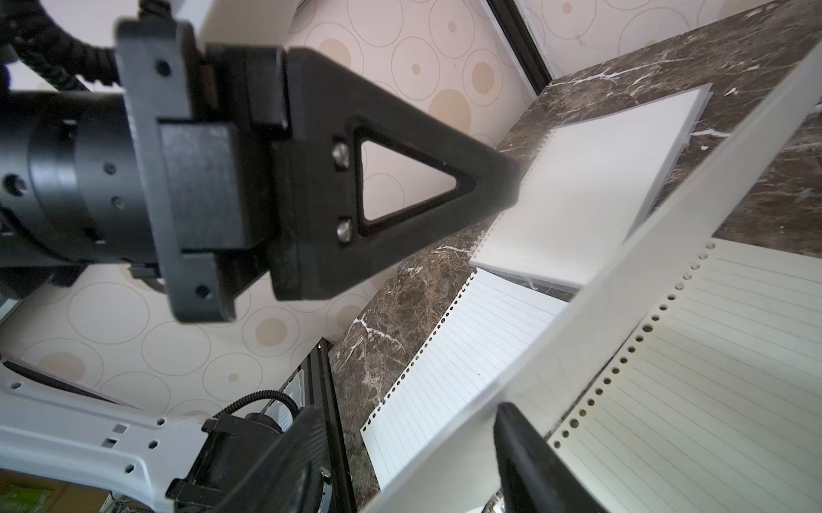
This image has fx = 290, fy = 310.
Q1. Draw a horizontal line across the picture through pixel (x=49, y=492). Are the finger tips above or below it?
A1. Above.

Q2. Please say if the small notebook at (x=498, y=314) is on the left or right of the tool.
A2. Right.

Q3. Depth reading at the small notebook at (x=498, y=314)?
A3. 325 mm.

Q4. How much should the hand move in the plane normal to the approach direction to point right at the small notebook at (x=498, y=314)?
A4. 99 mm to the right, then 114 mm down.

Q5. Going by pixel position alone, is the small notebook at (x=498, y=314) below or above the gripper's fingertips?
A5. Above.

